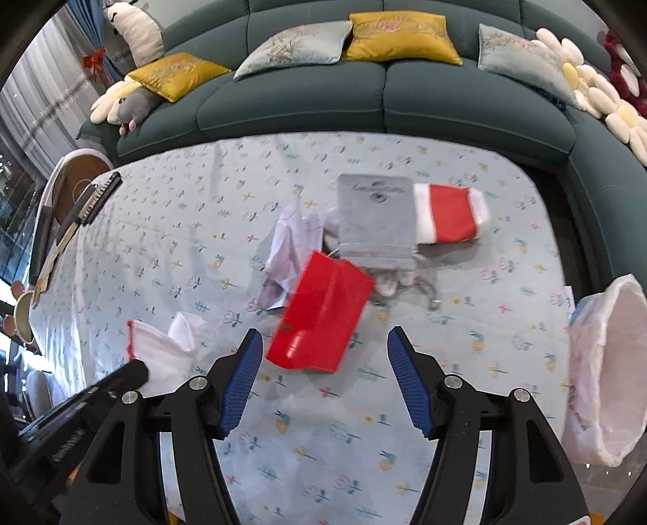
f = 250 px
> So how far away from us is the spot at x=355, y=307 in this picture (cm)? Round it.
Roughly 19 cm
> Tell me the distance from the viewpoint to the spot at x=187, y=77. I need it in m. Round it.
Roughly 0.80 m
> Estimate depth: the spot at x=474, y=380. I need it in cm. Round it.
Roughly 18 cm
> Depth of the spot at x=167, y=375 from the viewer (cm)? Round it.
Roughly 15 cm
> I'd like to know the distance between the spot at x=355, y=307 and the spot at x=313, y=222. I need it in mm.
Roughly 121 mm
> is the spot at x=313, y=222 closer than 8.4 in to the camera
No
